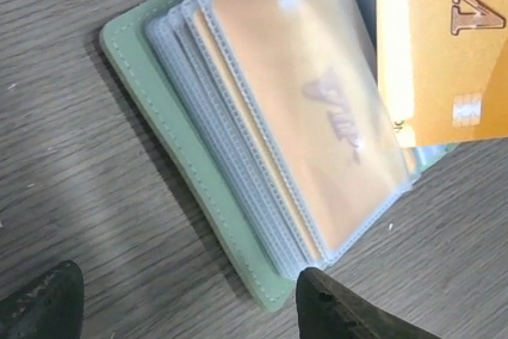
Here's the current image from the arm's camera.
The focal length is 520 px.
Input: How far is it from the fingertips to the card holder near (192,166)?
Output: Distance from the claw tips to the card holder near (192,166) is estimated at 1.3 in.
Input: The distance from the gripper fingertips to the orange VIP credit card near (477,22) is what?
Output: The gap from the gripper tips to the orange VIP credit card near (477,22) is around 4.6 in.
